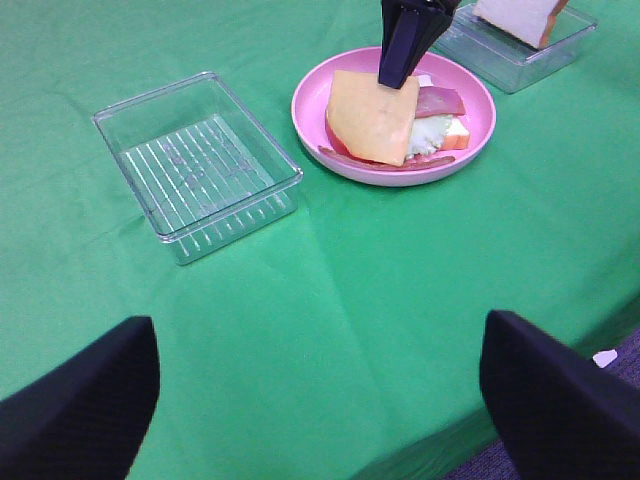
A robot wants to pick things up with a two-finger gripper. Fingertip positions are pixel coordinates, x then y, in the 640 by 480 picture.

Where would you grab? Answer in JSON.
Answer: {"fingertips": [[242, 158], [285, 142]]}

